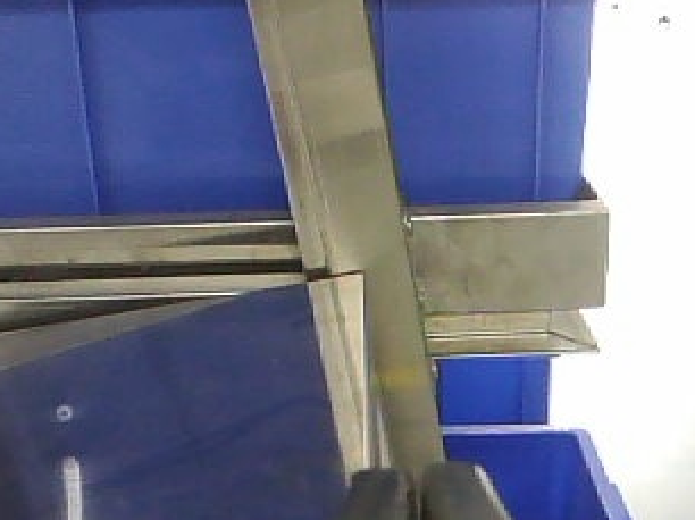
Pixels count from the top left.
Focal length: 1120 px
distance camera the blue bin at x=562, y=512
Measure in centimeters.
Around 125.9 cm.

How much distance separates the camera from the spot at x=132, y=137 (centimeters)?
It's roughly 72.5 cm from the lens.

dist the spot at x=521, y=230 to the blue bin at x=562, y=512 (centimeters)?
Best guess: 64.7 cm.

